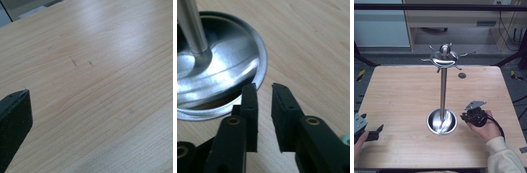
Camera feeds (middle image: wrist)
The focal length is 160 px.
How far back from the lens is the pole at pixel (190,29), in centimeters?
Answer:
That's 13.1 centimeters.
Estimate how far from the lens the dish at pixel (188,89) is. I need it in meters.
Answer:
Estimated at 0.156 meters.
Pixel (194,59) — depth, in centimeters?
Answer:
The camera is 16.9 centimeters from pixel (194,59).
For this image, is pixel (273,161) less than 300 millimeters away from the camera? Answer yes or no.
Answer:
Yes.
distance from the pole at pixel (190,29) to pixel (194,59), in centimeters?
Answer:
Roughly 4.5 centimeters in a straight line.
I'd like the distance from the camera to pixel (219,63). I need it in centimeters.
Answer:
Approximately 17.3 centimeters.
